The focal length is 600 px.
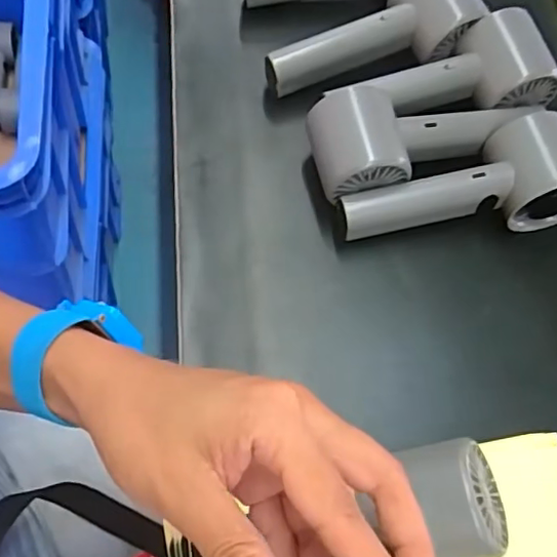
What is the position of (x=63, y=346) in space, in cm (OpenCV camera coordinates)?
(-8.8, 2.8, 24.8)

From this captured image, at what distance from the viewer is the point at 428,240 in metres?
0.391

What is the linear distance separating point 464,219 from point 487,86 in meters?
0.092

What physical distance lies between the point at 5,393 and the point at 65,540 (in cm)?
25.0

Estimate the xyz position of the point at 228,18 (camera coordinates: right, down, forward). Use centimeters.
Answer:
(-3.8, -19.9, 46.9)

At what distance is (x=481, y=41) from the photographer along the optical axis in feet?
1.350

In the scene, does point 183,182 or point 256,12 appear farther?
point 256,12

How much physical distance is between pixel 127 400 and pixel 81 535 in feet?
1.027

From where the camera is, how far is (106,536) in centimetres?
47.7

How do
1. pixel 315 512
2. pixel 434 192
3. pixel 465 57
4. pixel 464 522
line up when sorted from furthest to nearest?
pixel 465 57, pixel 434 192, pixel 464 522, pixel 315 512

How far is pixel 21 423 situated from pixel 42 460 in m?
0.035

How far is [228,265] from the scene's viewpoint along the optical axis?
383mm

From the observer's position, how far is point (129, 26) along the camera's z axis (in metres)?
1.381

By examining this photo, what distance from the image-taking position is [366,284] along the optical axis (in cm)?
38.3

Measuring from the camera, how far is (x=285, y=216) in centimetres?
39.5

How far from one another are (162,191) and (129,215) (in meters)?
0.083

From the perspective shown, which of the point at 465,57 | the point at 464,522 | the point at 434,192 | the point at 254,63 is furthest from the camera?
the point at 254,63

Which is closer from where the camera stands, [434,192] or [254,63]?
[434,192]

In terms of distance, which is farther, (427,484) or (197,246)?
(197,246)

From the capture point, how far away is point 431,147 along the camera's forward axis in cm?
39.1

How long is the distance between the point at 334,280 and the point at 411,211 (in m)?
0.064

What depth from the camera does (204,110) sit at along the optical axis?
0.437m

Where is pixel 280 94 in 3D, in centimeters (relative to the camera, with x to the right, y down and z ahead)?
(0.2, -12.8, 42.4)
